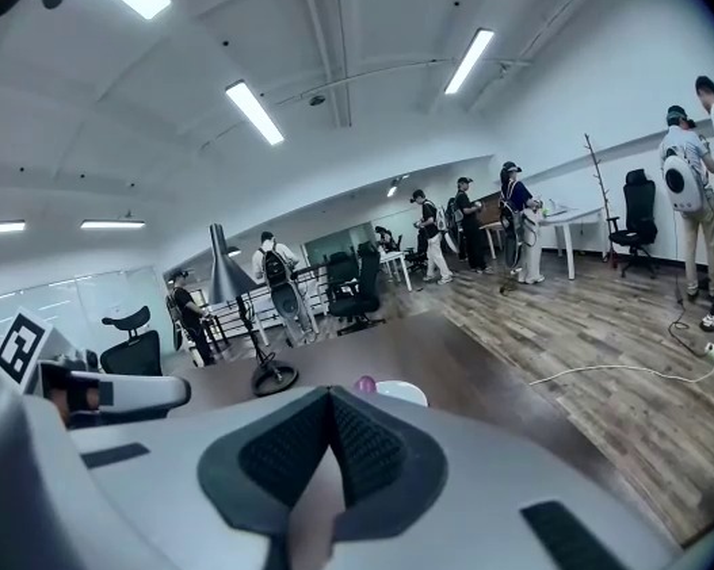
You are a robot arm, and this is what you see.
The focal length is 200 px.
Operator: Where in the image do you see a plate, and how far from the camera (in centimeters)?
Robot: (407, 391), 37 centimeters
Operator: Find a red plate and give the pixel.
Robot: not in view
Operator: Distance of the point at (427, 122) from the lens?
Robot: ~341 centimeters
